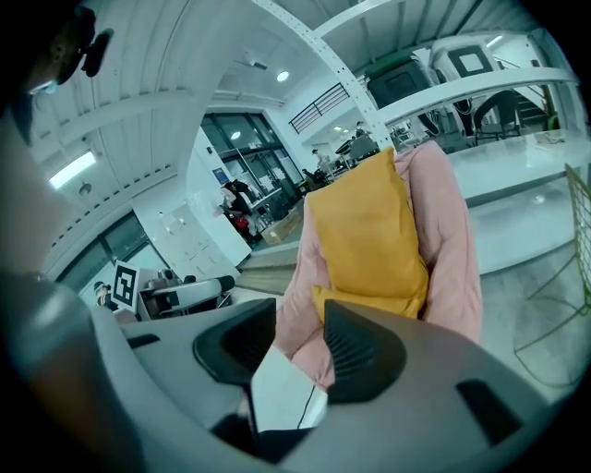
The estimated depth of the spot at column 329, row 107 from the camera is 4.55 m.
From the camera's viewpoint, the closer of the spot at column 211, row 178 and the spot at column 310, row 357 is the spot at column 310, row 357.
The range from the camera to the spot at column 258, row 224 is 3.51 m.
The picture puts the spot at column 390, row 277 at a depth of 0.34 m.
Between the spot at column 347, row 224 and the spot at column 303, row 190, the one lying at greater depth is the spot at column 303, row 190.
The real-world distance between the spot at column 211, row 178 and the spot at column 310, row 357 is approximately 3.83 m.
